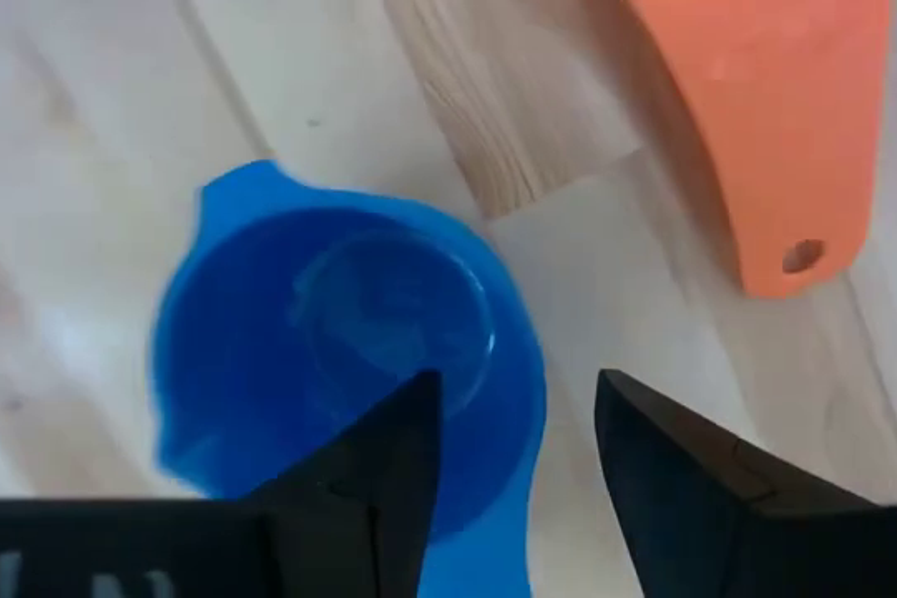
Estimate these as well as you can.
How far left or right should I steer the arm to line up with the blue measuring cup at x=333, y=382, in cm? 5.0 left
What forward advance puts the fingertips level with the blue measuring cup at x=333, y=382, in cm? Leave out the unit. 3.9
